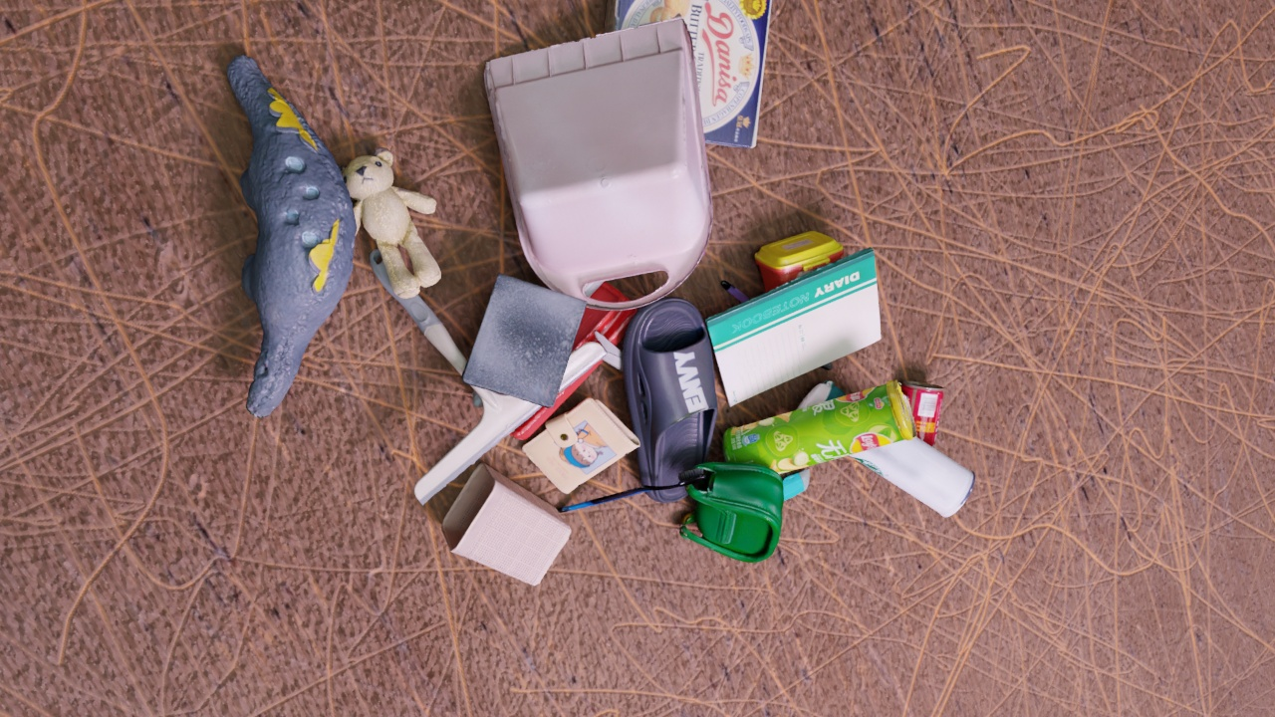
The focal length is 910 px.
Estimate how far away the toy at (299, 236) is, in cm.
89.1
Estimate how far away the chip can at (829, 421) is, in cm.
107.5
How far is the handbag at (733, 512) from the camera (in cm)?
107.9
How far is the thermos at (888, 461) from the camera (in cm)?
113.2
